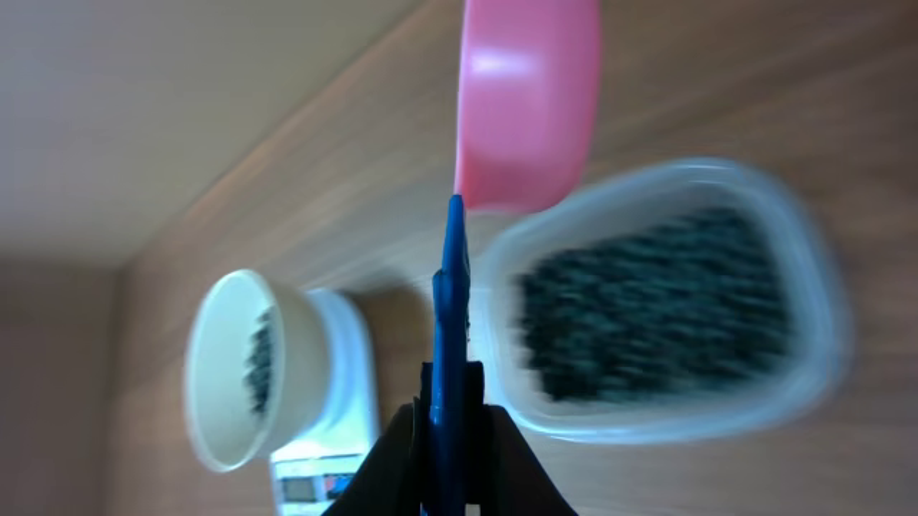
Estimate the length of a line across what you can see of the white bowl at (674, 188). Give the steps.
True span ≈ 12.7 cm
Opposite edges: (612, 181), (695, 437)
Span in the image = sqrt((695 - 612)^2 + (437 - 181)^2) = 269 px
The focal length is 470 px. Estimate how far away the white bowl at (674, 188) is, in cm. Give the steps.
Distance = focal length * true span / span in the image = 470 * 12.7 / 269 = 22.2 cm
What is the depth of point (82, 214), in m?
0.78
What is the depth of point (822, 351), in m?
0.21
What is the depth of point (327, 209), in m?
0.52
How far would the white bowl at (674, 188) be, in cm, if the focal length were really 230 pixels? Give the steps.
Distance = focal length * true span / span in the image = 230 * 12.7 / 269 = 10.9 cm
